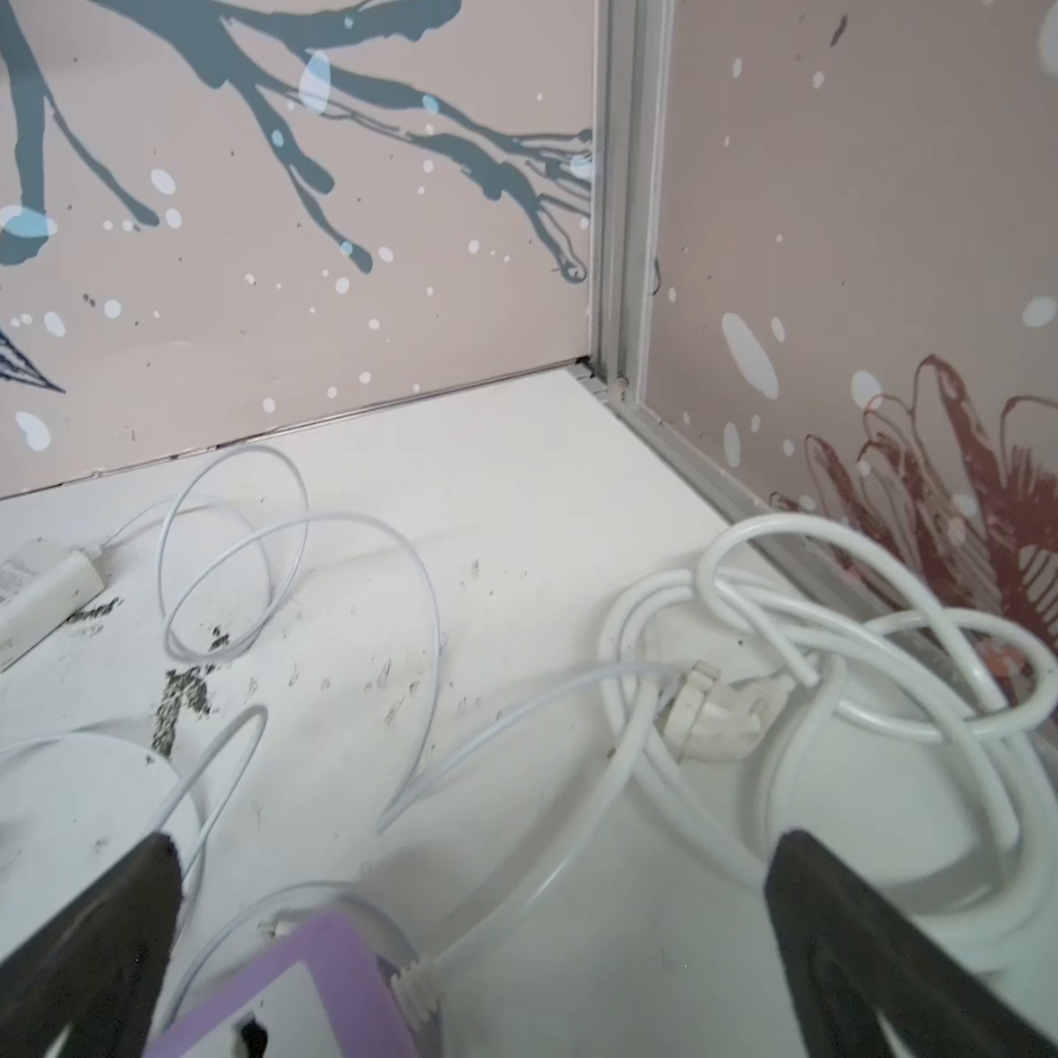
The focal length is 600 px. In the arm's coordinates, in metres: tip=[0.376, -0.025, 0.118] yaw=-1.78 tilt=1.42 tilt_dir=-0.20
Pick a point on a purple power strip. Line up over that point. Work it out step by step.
Purple power strip: pixel (361, 1008)
Going straight down, the gripper lands: below the picture
Error right in the picture ≈ -0.032 m
Error up in the picture ≈ 0.006 m
Picture right, in the arm's axes = (cos(yaw), sin(yaw)) = (cos(-1.78), sin(-1.78)) = (-0.208, -0.978)
Picture up, in the arm's axes = (-sin(yaw), cos(yaw)) = (0.978, -0.208)
Move = error right × picture right + error up × picture up = -0.032 × (-0.208, -0.978) + 0.006 × (0.978, -0.208) = (0.013, 0.030) m
Goal = tip + move = (0.376, -0.025) + (0.013, 0.030) = (0.389, 0.005) m
Distance to move = √(0.013² + 0.030²) = 0.033 m
Lined up before moving (within 0.02 m)? 0.033 ≥ 0.02, so no
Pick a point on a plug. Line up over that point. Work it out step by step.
Plug: pixel (19, 600)
Going straight down, the gripper lands: below the picture
Error right in the picture ≈ -0.223 m
Error up in the picture ≈ 0.165 m
Picture right, in the arm's axes = (cos(yaw), sin(yaw)) = (cos(-1.78), sin(-1.78)) = (-0.208, -0.978)
Picture up, in the arm's axes = (-sin(yaw), cos(yaw)) = (0.978, -0.208)
Move = error right × picture right + error up × picture up = -0.223 × (-0.208, -0.978) + 0.165 × (0.978, -0.208) = (0.208, 0.184) m
Goal = tip + move = (0.376, -0.025) + (0.208, 0.184) = (0.584, 0.159) m
Distance to move = √(0.208² + 0.184²) = 0.278 m
Lined up before moving (within 0.02 m)? 0.278 ≥ 0.02, so no
